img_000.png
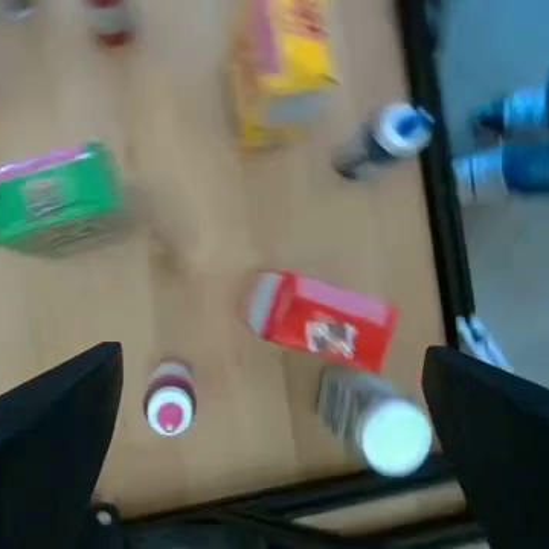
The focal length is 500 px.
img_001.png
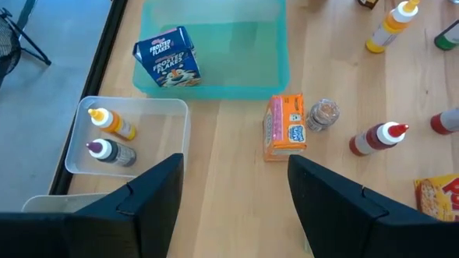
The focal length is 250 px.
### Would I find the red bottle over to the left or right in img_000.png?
left

